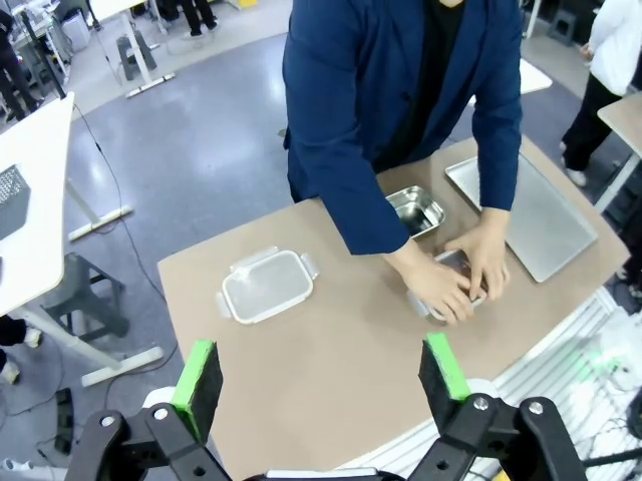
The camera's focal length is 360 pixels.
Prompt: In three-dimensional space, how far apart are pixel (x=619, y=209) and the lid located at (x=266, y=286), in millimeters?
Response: 2396 mm

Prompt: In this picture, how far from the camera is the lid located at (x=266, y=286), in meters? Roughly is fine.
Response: 0.80 m

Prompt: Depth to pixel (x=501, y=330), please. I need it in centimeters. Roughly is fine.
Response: 72 cm

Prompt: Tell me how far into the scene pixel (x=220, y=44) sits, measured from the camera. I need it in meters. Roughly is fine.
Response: 3.25 m

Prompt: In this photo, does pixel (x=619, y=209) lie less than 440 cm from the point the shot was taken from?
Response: yes

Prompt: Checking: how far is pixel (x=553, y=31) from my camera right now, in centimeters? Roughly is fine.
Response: 341 cm

